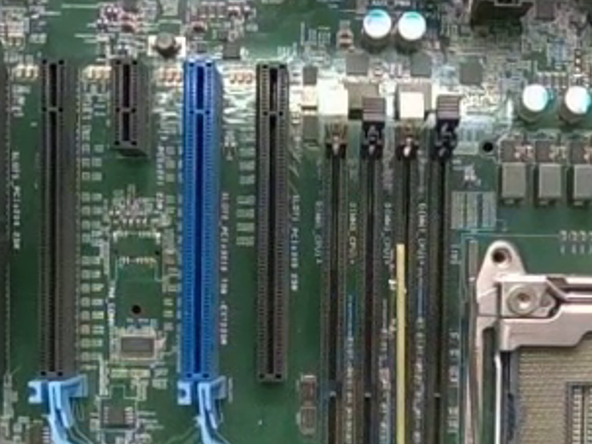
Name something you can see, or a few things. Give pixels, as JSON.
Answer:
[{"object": "ram", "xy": [403, 417]}]

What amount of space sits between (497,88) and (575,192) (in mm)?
39

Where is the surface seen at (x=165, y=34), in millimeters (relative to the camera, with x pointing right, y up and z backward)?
(-37, 53, -234)

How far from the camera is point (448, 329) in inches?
8.74

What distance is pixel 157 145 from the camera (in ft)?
0.769

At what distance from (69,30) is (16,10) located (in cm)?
1.6

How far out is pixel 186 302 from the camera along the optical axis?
221 millimetres

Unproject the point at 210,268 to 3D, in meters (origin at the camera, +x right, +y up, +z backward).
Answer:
(-0.024, -0.014, -0.224)

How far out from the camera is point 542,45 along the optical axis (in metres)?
0.232

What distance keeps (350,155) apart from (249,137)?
30mm

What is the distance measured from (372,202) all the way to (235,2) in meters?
0.071

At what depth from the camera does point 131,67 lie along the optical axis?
22.7cm

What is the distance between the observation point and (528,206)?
0.227 meters

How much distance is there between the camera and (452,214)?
0.747 feet

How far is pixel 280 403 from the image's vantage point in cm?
22.4
